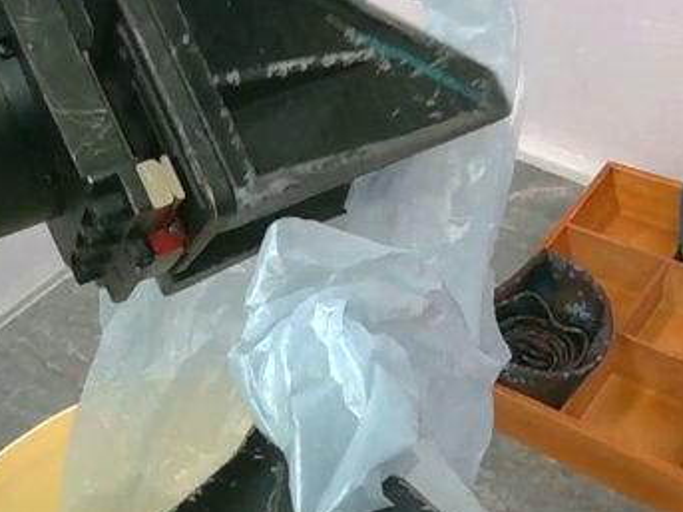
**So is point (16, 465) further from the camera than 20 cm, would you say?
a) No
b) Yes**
b)

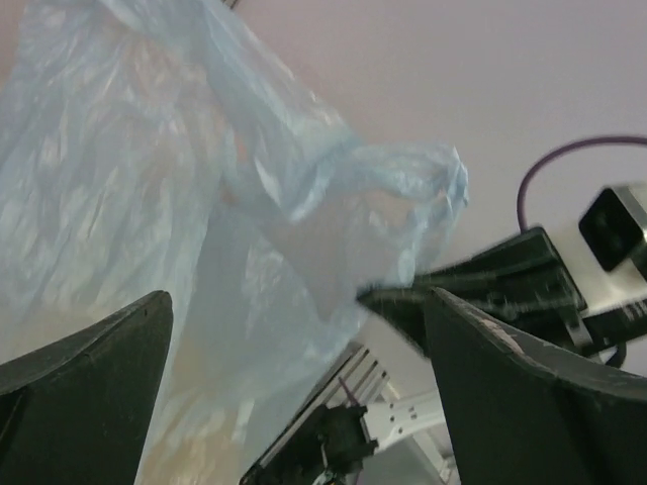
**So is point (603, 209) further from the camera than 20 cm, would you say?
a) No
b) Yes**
b)

